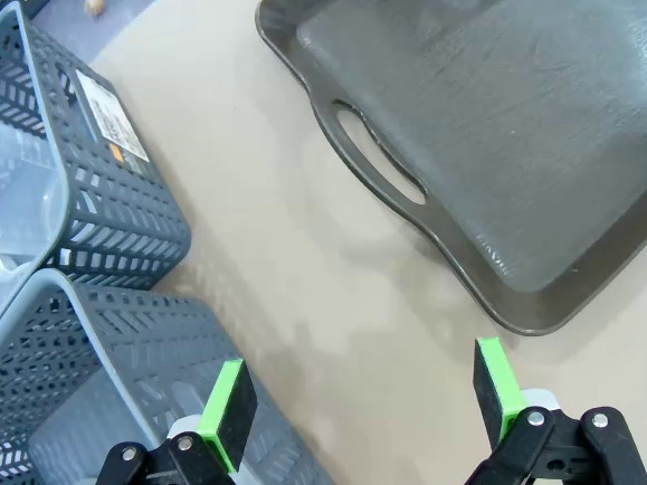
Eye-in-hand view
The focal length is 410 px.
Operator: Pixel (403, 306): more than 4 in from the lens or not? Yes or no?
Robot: Yes
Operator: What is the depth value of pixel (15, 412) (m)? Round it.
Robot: Around 0.24 m
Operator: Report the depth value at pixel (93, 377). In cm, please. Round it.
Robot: Around 28 cm
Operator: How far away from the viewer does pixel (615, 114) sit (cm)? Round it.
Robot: Around 21 cm
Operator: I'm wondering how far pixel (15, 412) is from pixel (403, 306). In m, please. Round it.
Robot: Around 0.31 m
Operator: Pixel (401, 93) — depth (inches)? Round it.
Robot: Around 10 in
